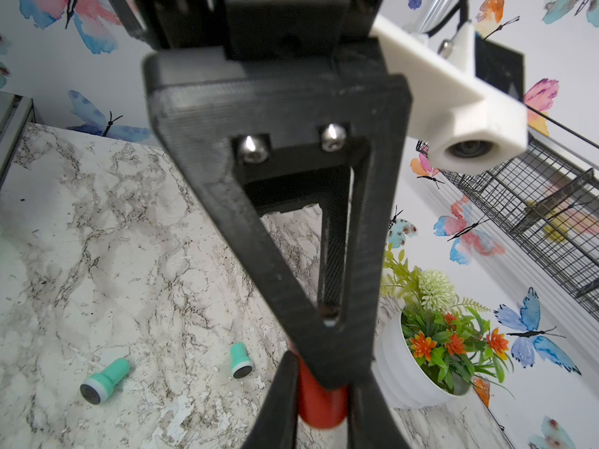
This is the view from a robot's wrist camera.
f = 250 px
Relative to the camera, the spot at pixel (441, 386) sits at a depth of 32.7cm.
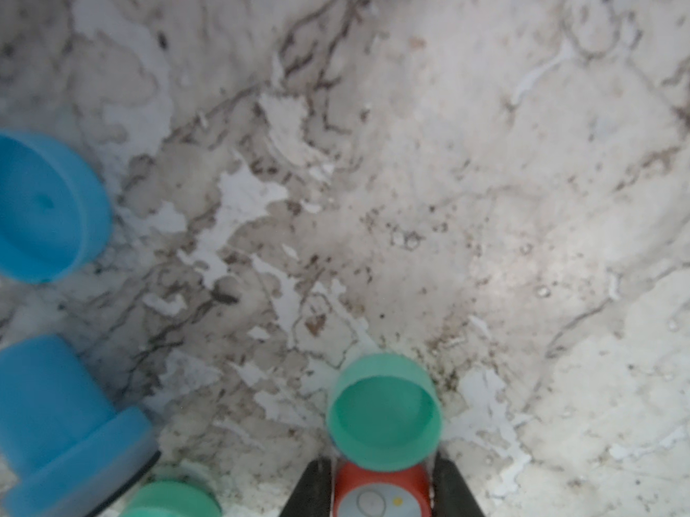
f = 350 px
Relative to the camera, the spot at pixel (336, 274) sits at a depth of 7.7cm.
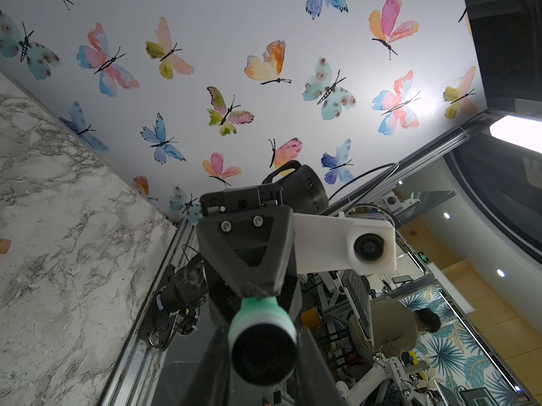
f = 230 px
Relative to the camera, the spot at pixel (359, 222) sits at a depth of 14.9cm.
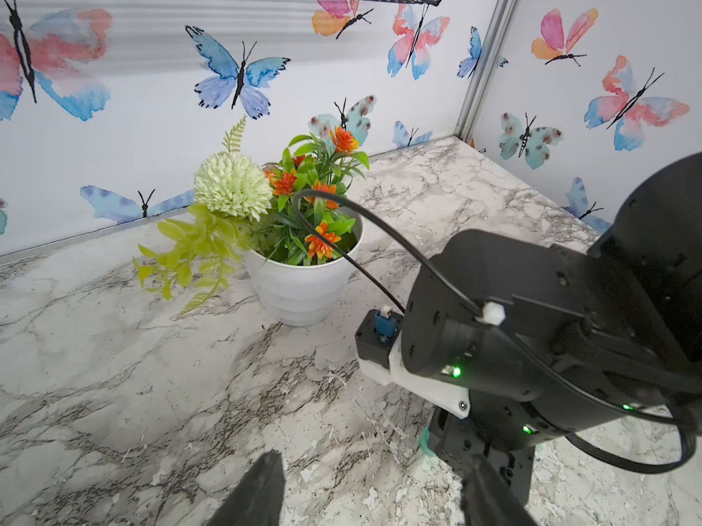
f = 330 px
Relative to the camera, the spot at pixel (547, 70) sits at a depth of 66.9cm.
